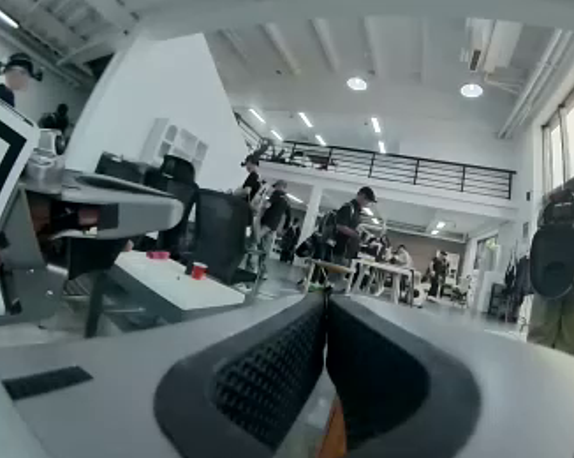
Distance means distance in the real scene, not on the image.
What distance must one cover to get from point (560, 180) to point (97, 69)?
870.8cm

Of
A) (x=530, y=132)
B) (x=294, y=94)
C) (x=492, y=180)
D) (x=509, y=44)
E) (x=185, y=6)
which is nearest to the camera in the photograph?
(x=185, y=6)

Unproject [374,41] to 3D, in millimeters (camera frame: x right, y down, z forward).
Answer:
(2063, -4528, 5138)

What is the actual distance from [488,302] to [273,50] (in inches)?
349.78

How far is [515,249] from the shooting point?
501.2 centimetres

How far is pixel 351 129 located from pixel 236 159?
393.0cm

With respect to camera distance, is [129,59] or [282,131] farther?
[282,131]

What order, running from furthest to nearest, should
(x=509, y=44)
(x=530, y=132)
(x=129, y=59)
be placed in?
(x=530, y=132), (x=509, y=44), (x=129, y=59)

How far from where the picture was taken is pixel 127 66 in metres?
2.30

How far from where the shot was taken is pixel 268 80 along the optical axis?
7.96 metres

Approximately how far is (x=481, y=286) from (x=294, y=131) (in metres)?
7.06

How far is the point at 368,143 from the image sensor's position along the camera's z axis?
7.20 meters

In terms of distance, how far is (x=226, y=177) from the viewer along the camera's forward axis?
201.69 inches

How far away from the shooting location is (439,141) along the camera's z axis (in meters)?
6.30

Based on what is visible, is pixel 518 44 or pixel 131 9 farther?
pixel 518 44

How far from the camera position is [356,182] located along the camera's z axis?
6.89 meters

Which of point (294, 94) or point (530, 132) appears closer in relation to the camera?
point (530, 132)

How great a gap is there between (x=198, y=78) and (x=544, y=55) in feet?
20.80

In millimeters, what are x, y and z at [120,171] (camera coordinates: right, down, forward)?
(-1567, -457, 2302)

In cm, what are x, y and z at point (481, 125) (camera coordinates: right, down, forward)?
(536.4, -261.2, 570.1)

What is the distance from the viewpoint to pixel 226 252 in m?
2.00

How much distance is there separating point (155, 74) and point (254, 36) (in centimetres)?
426.2

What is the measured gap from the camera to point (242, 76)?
8.17 m
